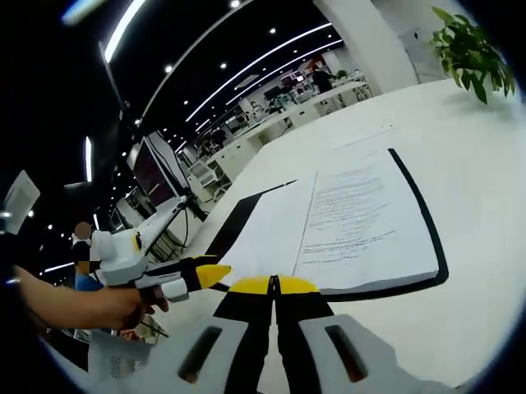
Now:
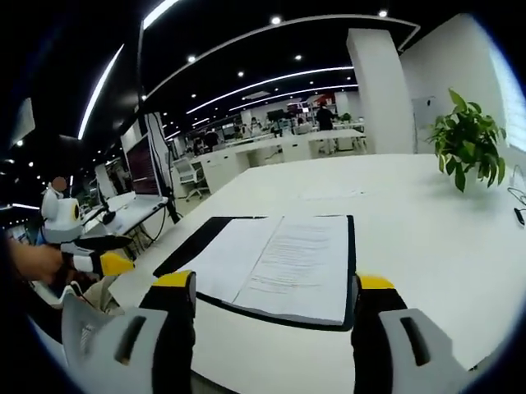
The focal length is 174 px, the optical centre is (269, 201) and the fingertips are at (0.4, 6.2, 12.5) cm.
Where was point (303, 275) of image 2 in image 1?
[367, 226]
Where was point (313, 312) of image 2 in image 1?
[400, 269]
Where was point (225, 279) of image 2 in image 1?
[273, 260]
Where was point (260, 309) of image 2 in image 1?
[329, 288]
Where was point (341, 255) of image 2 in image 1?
[402, 189]
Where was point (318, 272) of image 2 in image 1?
[384, 217]
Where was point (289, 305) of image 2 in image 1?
[367, 270]
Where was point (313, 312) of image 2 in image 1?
[401, 270]
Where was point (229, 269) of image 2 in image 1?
[274, 247]
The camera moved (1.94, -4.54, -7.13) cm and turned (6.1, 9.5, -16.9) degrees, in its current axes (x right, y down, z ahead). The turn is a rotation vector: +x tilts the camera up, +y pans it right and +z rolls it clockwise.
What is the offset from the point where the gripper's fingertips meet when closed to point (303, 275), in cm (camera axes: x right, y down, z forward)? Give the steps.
In image 1: (367, 226)
Lens distortion: too large to triangulate
Depth ≈ 29.0 cm
Right of the camera ≈ 6.1 cm
Down from the camera ≈ 13.4 cm
From the fingertips = (right, down, depth) − fingertips = (6.1, 13.4, 29.0) − (0.4, 6.2, 12.5) = (5.7, 7.2, 16.5) cm
Between the fingers? no
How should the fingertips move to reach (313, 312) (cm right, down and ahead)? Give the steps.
In image 1: (400, 269)
Lens distortion: too large to triangulate
Depth ≈ 21.5 cm
Right of the camera ≈ 6.4 cm
Down from the camera ≈ 16.5 cm
From the fingertips = (right, down, depth) − fingertips = (6.4, 16.5, 21.5) − (0.4, 6.2, 12.5) = (6.0, 10.3, 9.0) cm
Between the fingers? no
